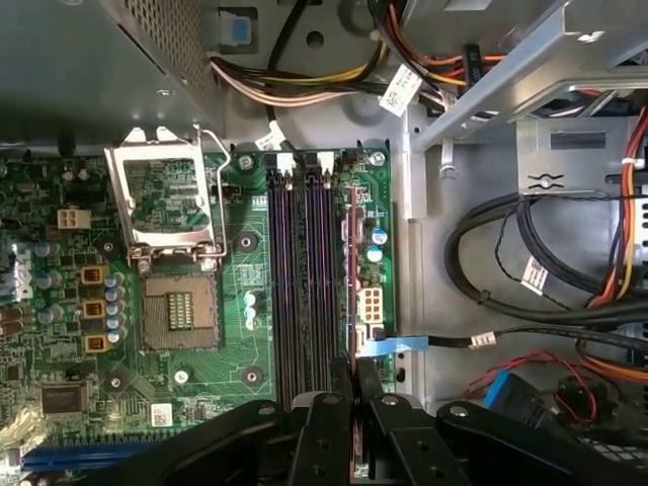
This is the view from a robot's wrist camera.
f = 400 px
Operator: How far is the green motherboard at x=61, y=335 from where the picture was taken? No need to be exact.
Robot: approximately 22 centimetres
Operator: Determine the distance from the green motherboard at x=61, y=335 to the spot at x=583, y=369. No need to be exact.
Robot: approximately 30 centimetres
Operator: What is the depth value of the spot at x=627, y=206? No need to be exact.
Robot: approximately 17 centimetres
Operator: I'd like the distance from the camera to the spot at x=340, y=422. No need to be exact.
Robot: approximately 10 centimetres
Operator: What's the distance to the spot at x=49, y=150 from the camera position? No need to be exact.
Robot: approximately 22 centimetres
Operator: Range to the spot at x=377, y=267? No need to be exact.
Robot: approximately 22 centimetres
